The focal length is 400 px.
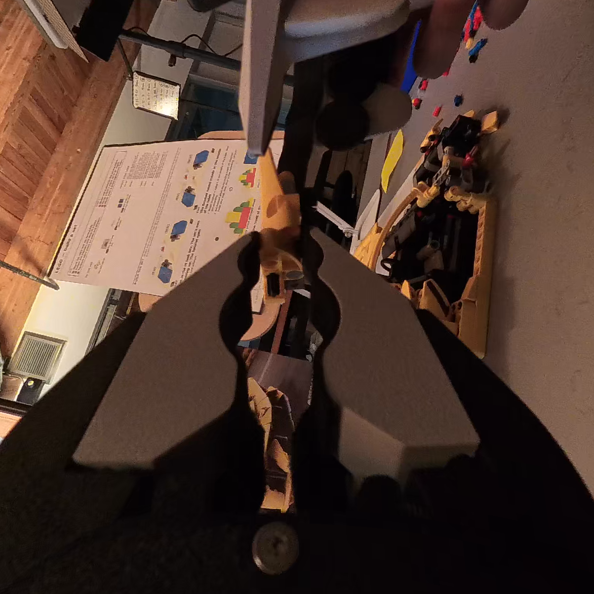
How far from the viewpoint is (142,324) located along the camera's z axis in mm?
90

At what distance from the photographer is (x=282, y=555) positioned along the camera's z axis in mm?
55

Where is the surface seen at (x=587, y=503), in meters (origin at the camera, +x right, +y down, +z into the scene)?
(0.042, 0.030, 0.062)

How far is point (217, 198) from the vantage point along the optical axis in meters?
0.627

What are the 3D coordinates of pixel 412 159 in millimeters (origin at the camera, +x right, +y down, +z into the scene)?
(141, -174, 486)

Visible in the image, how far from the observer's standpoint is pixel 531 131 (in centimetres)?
23.0

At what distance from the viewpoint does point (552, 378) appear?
0.174m

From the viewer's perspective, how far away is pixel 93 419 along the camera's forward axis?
0.070 m

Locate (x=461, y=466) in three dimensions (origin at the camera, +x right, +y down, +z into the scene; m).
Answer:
(0.026, 0.026, 0.066)

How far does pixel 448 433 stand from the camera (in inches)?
2.77

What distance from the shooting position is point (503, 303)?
0.223 metres

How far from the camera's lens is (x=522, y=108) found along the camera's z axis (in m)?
0.247
